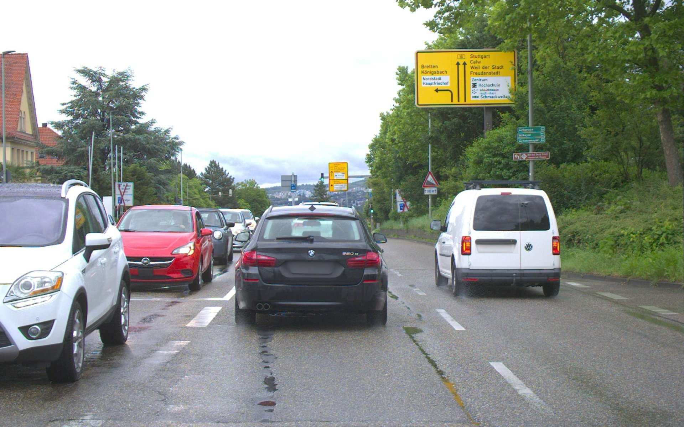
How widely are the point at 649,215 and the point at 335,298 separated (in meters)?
15.3

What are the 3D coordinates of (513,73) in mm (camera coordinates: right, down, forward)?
(6151, -4785, 43129)

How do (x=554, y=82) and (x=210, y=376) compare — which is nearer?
(x=210, y=376)

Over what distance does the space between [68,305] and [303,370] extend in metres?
2.27

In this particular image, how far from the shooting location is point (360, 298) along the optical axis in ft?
44.0

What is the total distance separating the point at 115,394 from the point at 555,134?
29.5 m

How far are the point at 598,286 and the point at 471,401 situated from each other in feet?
45.5

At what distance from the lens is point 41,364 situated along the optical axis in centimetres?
975

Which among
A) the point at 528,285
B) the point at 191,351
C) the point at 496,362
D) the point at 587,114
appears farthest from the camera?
the point at 587,114

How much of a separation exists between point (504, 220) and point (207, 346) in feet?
25.0

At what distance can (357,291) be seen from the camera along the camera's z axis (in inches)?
532

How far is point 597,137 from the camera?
111ft

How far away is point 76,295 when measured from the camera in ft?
32.3

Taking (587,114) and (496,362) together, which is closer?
(496,362)

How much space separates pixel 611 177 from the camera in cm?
3426

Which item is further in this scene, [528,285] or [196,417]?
[528,285]

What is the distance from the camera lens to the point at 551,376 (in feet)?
35.1

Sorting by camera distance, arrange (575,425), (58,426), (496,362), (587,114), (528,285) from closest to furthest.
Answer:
(575,425)
(58,426)
(496,362)
(528,285)
(587,114)

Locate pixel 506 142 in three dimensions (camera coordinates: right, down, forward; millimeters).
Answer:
(5334, -2123, 39037)

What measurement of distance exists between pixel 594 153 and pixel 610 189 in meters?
6.16

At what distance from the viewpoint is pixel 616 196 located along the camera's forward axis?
31.5 metres

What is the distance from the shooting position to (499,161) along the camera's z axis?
38984 mm

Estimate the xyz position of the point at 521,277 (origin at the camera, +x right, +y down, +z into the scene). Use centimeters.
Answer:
(283, 105, 1896)
